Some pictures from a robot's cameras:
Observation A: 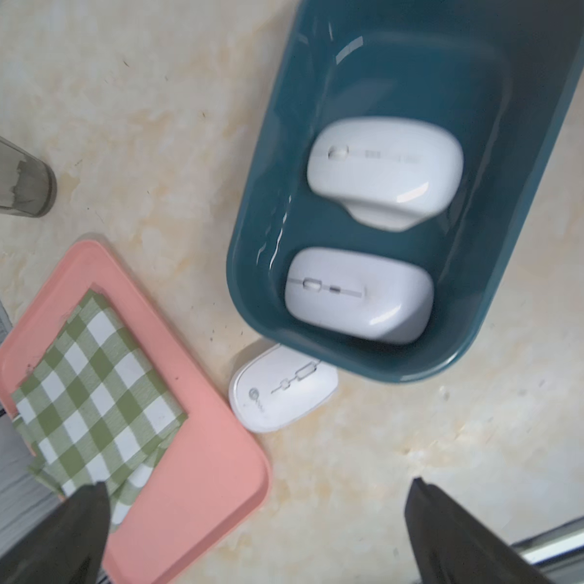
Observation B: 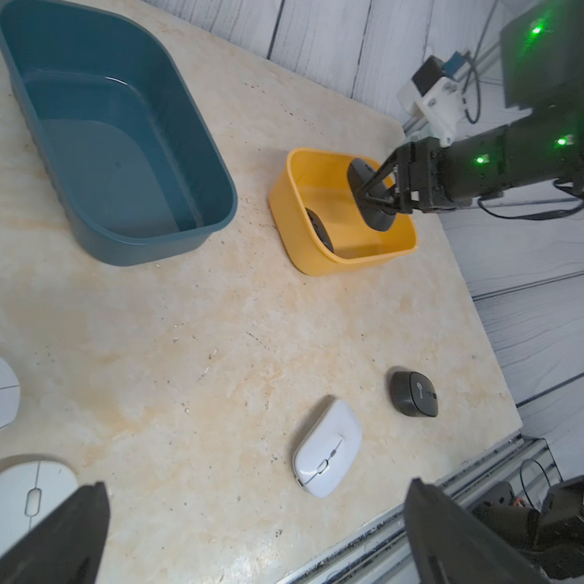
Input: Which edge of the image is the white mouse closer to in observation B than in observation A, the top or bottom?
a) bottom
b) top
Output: a) bottom
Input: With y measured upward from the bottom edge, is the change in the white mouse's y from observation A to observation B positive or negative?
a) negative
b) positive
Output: a) negative
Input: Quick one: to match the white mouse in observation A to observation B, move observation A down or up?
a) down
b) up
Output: a) down
